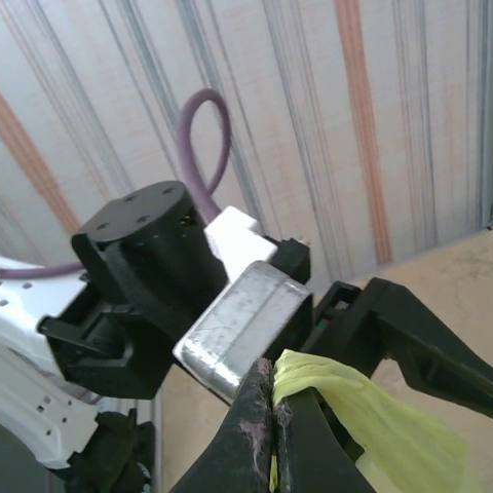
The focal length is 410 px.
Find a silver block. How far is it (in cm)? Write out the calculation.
Pixel: (235, 331)
Opposite edges: (198, 380), (279, 271)
Size in pixels = sqrt((279 - 198)^2 + (380 - 271)^2) = 136 px
Actual size ≈ 4.2 cm
Distance = focal length * actual size / size in pixels = 410 * 4.2 / 136 = 12.7 cm
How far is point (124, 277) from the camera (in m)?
0.19
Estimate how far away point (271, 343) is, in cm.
12.1
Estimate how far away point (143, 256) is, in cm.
19.9
